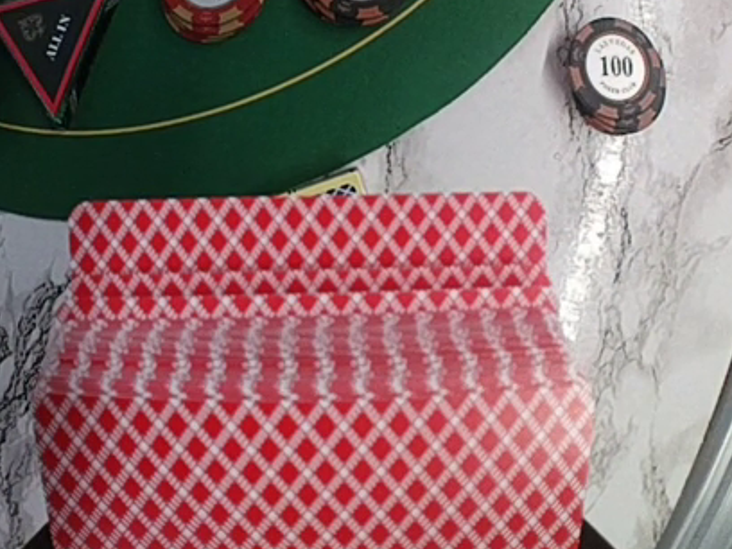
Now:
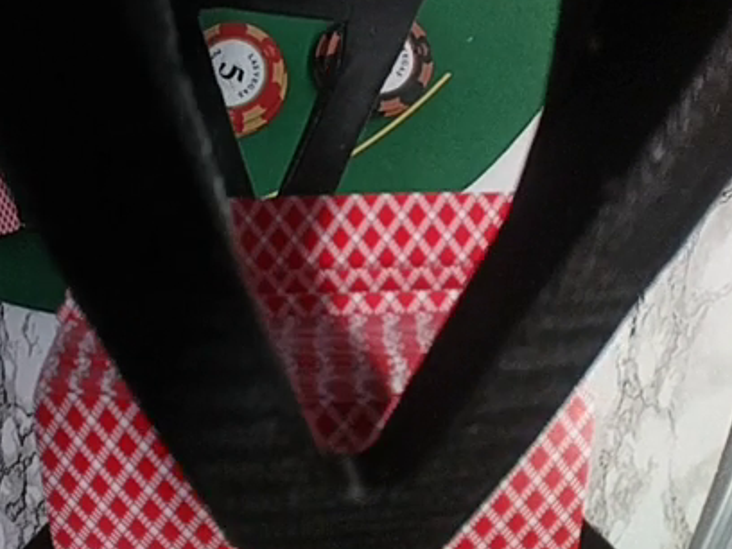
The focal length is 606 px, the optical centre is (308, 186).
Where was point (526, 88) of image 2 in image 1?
[513, 10]
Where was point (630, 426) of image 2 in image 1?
[610, 380]
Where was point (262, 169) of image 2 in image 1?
[238, 72]
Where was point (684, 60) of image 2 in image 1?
moved
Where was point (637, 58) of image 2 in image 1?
moved
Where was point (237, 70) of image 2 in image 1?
out of view
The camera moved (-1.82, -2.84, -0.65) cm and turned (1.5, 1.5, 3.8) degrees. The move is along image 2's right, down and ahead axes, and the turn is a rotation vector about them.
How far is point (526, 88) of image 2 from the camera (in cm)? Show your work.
Match in image 1: (513, 10)
Lens distortion: too large to triangulate
Depth by eye ≈ 23.2 cm
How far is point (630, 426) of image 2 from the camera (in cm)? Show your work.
Match in image 1: (610, 380)
Lens distortion: too large to triangulate
Depth by eye ≈ 23.0 cm
